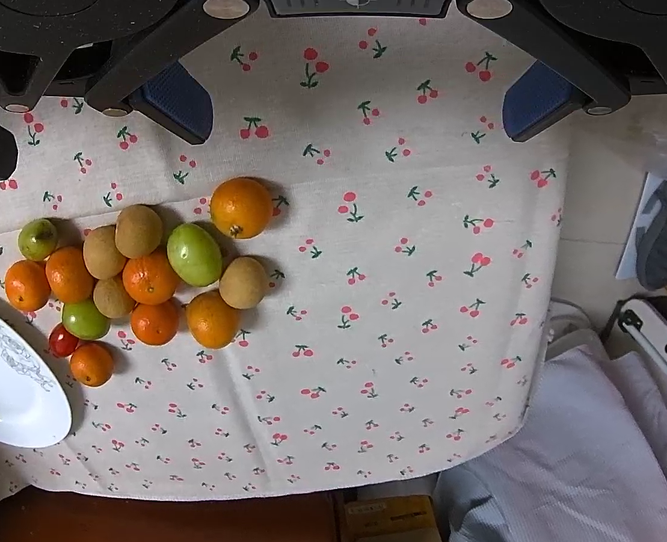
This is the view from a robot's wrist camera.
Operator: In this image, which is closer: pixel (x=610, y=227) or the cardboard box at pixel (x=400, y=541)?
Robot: The cardboard box at pixel (x=400, y=541).
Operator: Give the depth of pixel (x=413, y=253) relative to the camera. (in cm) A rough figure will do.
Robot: Roughly 26 cm.
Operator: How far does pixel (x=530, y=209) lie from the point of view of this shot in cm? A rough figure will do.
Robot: Roughly 24 cm.
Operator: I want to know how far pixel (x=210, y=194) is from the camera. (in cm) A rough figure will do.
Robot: Roughly 22 cm.
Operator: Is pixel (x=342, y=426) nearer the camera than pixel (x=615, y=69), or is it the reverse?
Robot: Pixel (x=615, y=69).
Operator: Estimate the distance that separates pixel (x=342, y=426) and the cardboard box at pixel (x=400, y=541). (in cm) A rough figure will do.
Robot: Roughly 31 cm.
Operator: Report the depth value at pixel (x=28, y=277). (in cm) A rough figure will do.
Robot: Roughly 23 cm.
